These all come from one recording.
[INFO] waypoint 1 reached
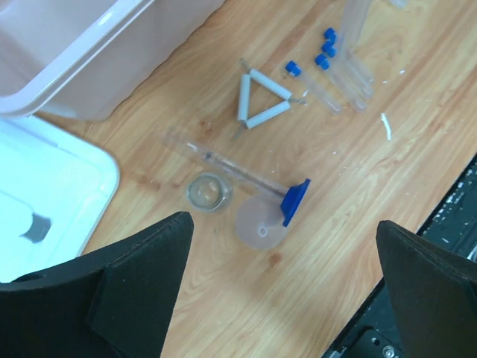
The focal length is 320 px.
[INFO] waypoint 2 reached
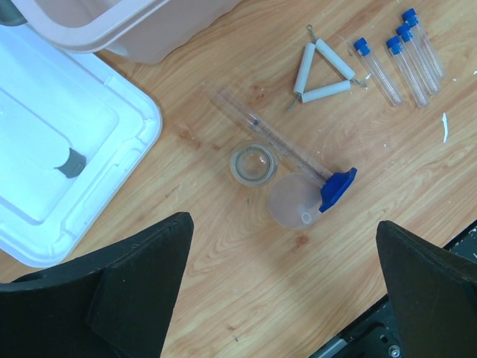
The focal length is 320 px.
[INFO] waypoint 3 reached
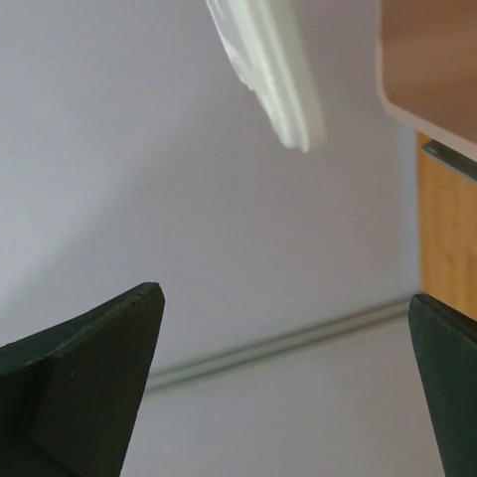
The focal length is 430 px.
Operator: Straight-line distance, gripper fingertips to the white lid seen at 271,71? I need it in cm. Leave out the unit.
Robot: 9.7
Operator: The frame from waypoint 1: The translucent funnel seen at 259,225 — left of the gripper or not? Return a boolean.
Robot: true
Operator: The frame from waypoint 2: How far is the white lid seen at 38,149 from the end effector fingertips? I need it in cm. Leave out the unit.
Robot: 32.6
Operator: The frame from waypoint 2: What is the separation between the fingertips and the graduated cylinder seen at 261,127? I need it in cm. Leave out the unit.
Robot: 22.0
